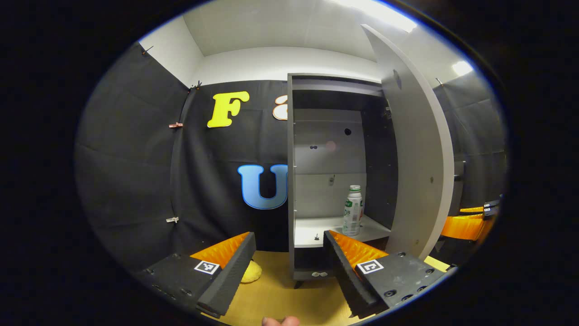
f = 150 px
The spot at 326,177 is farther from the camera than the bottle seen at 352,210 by 23.2 centimeters.
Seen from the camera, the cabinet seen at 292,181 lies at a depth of 37.7 centimeters.
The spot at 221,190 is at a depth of 80.3 centimeters.
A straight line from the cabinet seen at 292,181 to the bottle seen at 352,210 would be 23.4 centimeters long.
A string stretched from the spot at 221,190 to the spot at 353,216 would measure 73.2 centimeters.
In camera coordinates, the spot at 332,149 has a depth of 65.5 centimeters.
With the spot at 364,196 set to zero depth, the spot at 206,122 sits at 19.9 centimeters.
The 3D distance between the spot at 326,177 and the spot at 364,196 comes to 23.2 centimeters.
